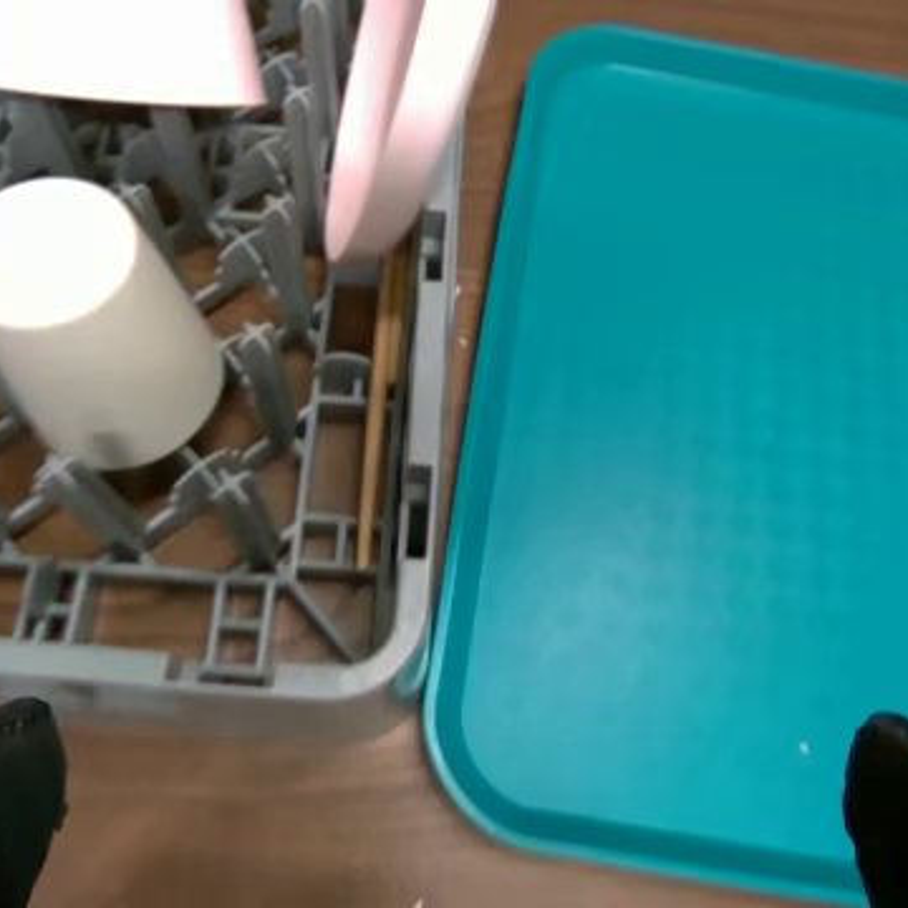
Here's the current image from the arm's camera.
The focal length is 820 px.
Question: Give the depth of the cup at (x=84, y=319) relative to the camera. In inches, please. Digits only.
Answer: 9.6

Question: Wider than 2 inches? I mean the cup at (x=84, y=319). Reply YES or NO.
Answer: YES

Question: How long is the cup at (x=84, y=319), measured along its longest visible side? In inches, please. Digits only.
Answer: 4.0

